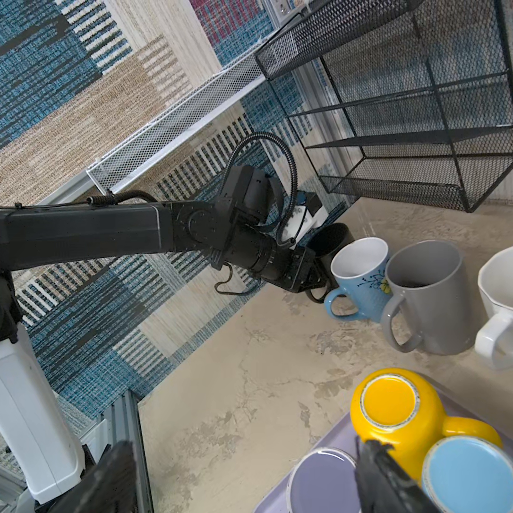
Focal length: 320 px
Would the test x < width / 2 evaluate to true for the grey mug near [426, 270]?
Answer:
no
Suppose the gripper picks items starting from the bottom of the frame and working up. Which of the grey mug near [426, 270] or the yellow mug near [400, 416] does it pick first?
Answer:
the yellow mug
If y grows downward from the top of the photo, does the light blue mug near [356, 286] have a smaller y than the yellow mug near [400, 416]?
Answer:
yes
